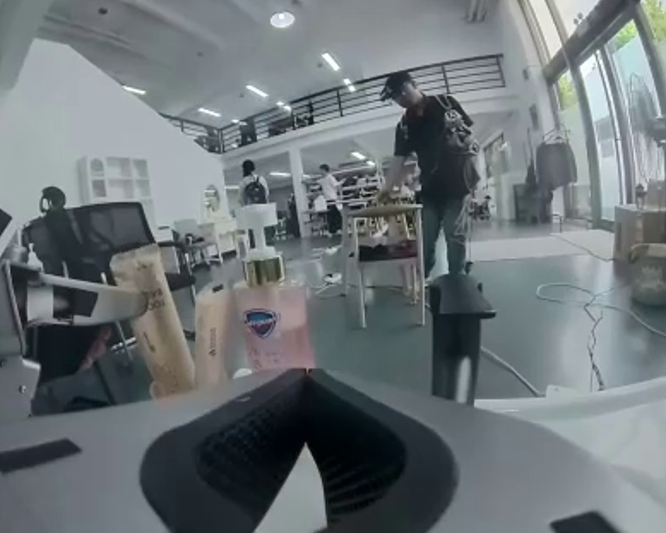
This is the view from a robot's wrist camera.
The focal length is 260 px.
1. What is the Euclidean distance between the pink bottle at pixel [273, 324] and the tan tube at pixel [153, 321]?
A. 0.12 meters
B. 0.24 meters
A
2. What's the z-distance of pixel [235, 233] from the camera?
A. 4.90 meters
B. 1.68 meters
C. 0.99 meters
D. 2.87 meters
A
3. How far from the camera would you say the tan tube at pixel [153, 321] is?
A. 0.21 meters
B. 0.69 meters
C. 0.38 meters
A
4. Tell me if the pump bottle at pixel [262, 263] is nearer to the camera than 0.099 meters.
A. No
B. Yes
A
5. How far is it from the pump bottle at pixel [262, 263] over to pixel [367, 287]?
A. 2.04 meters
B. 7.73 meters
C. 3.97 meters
A
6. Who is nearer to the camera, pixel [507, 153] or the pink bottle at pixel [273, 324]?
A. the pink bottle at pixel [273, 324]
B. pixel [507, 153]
A
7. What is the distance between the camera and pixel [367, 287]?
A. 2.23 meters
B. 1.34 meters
A
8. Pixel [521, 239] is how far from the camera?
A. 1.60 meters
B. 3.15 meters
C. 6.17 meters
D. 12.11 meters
B
